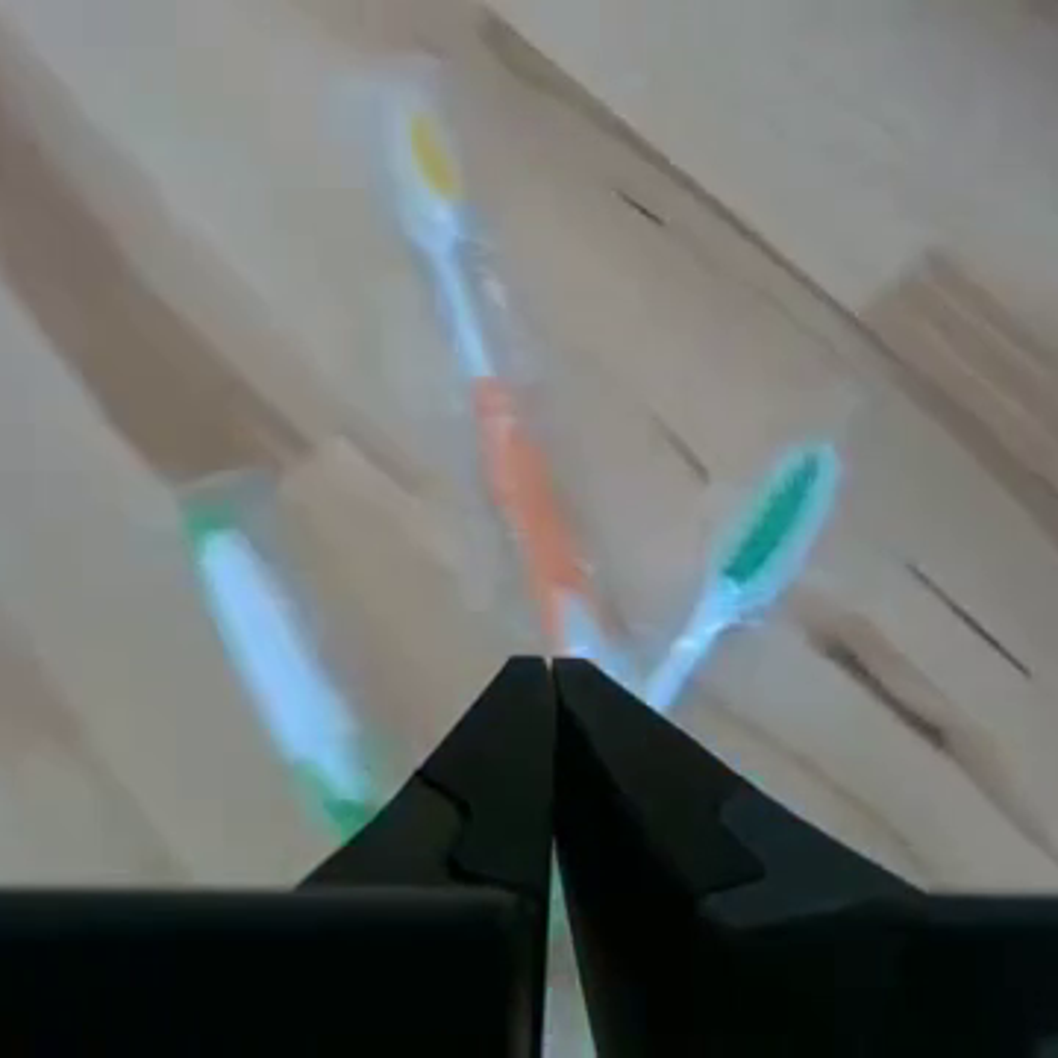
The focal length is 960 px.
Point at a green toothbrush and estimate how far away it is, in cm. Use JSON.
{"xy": [768, 545], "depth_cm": 18.5}
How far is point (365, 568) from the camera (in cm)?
19.7
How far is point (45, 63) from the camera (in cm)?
24.7
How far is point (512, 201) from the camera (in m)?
0.214
